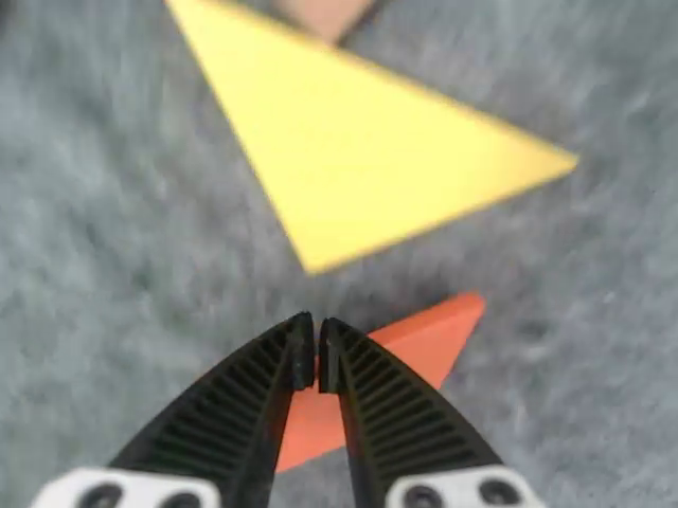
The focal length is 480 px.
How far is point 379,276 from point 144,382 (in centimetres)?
6.7

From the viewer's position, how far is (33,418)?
12.5 cm

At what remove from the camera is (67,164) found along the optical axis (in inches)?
4.14

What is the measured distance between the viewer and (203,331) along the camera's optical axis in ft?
0.40

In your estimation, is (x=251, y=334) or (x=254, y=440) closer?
(x=254, y=440)

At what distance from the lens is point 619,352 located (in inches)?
5.56

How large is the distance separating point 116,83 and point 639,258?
138 millimetres

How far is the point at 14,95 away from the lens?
99 mm

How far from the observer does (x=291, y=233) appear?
0.372 ft

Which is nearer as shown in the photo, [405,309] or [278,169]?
[278,169]

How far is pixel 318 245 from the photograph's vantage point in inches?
4.54

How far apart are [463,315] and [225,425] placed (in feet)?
0.21

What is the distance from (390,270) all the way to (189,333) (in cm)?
5.4

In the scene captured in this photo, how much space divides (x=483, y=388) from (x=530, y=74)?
0.282 ft

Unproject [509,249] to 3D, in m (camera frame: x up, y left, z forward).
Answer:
(0.001, -0.042, 0.126)

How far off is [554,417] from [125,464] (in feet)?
0.40

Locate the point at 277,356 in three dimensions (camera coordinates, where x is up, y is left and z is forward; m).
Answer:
(-0.023, 0.016, 0.108)

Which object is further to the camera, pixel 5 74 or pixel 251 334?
pixel 251 334

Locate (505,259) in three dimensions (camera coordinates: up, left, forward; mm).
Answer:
(-1, -41, 127)

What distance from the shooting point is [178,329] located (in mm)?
122

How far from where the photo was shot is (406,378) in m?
0.10

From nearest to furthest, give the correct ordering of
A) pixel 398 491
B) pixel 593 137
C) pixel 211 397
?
1. pixel 398 491
2. pixel 211 397
3. pixel 593 137

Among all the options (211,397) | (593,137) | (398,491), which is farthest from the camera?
(593,137)
